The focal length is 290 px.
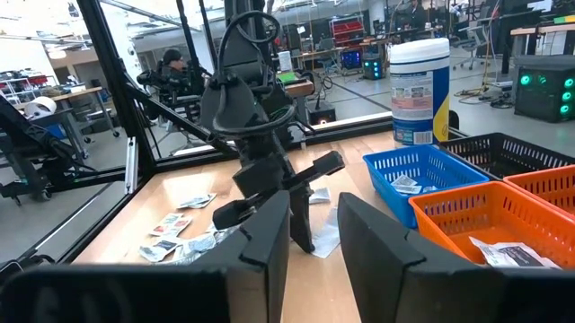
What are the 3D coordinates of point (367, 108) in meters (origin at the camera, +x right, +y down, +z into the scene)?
(0.863, -0.589, 3.132)

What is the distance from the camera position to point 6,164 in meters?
2.522

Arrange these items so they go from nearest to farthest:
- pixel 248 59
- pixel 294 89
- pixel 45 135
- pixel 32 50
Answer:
pixel 248 59 < pixel 45 135 < pixel 294 89 < pixel 32 50

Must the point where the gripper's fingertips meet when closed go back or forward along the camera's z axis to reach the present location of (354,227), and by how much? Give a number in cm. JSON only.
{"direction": "back", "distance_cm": 2.4}

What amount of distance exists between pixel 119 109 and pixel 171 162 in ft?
0.555

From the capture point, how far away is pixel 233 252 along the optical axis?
62 mm

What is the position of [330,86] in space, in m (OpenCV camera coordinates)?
(0.610, -1.096, 4.181)

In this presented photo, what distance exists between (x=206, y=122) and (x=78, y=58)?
15.525 feet

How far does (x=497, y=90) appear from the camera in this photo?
10.462 feet

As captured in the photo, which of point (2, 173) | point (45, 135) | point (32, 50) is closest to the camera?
point (45, 135)

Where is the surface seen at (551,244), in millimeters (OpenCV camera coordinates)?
(266, 83, 291)

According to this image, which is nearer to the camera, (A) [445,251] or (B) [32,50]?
(A) [445,251]

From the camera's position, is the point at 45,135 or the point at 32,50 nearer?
the point at 45,135

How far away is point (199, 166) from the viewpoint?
74.1cm

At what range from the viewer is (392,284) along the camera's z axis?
0.063 meters

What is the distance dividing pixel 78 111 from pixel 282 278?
4.161 meters

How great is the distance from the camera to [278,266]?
0.072 metres

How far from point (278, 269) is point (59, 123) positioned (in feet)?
11.570

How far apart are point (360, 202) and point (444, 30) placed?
16.375 feet

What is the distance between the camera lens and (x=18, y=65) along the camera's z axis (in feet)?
11.439

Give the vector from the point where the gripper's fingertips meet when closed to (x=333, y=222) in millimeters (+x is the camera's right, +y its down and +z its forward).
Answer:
(58, 72, 326)

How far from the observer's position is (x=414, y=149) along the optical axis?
0.494 m

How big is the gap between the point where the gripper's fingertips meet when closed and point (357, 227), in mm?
28

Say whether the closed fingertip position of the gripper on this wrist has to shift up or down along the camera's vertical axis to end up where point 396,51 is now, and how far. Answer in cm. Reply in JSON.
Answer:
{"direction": "up", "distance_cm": 22.9}

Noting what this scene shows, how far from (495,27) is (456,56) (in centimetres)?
142.8

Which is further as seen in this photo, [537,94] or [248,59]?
[537,94]

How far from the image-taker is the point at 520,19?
9.216 feet
